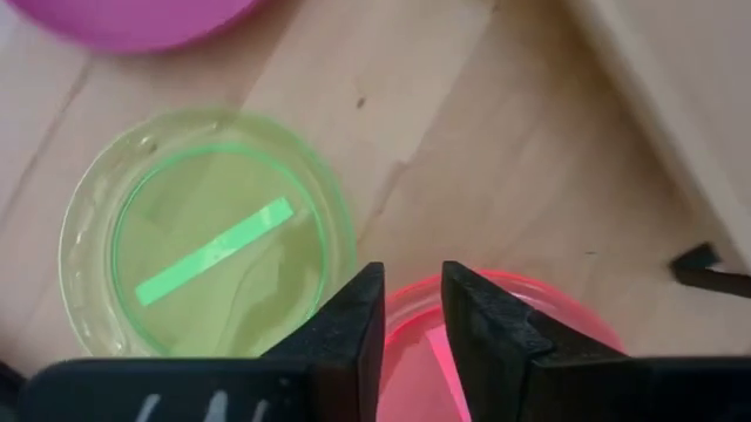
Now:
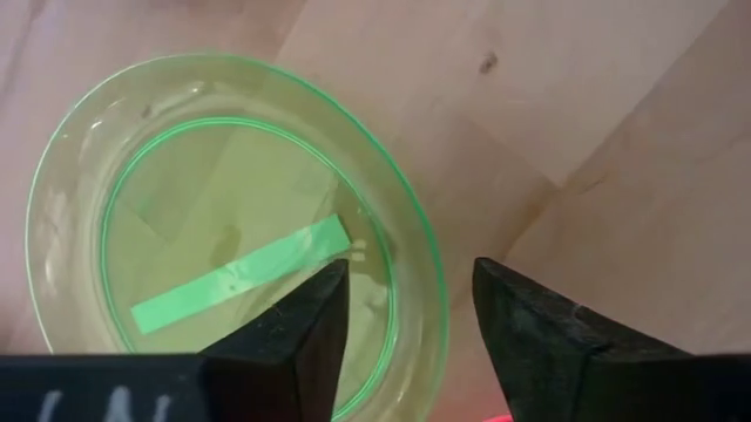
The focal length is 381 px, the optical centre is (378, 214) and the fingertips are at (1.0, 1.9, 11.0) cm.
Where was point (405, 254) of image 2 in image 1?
[326, 213]
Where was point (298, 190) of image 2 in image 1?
[259, 185]
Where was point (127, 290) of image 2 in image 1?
[132, 273]
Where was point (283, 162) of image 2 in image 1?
[249, 169]
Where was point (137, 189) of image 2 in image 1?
[144, 200]
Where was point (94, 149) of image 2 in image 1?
[115, 176]
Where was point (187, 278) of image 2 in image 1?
[181, 256]
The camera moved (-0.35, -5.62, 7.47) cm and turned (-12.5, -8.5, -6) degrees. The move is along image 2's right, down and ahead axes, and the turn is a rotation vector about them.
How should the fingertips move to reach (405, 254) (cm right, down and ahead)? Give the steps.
Match in image 1: (326, 213)
Lens distortion: small
With the camera's turn undone = (326, 213) rotated by (12.5, 8.5, 6) degrees = (387, 126)
Disparity in y = 126 - 254 = -128 px
Pixels from centre = 126 - 214 = -88 px
Depth = (focal length * move down - pixels from centre * move ahead) / disparity = (381 * (-5.62) - (-88) * 7.47) / (-128) = (-2141.22 - (-657.36)) / (-128) = -1483.86 / (-128) = 11.6 cm
Right of the camera = (x - centre x) * depth / focal length = (405 - 378) * 11.6 / 381 = 0.8 cm
Down from the camera = (y - centre y) * depth / focal length = (254 - 214) * 11.6 / 381 = 1.2 cm
From the fingertips = (right, down, depth) - fingertips = (0.8, 1.2, 11.6) - (1.0, 1.9, 11.0) = (-0.2, -0.7, 0.6) cm
Between the fingers? maybe
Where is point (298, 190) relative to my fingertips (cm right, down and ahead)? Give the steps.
Match in image 1: (259, 185)
Lens distortion: small
With the camera's turn undone = (259, 185) rotated by (12.5, 8.5, 6) degrees = (323, 91)
Disparity in y = 91 - 190 = -99 px
Pixels from centre = 91 - 214 = -123 px
Depth = (focal length * move down - pixels from centre * move ahead) / disparity = (381 * (-5.62) - (-123) * 7.47) / (-99) = (-2141.22 - (-918.81)) / (-99) = -1222.41 / (-99) = 12.3 cm
Right of the camera = (x - centre x) * depth / focal length = (298 - 378) * 12.3 / 381 = -2.6 cm
Down from the camera = (y - centre y) * depth / focal length = (190 - 214) * 12.3 / 381 = -0.8 cm
From the fingertips = (right, down, depth) - fingertips = (-2.6, -0.8, 12.3) - (1.0, 1.9, 11.0) = (-3.6, -2.7, 1.3) cm
Between the fingers? no
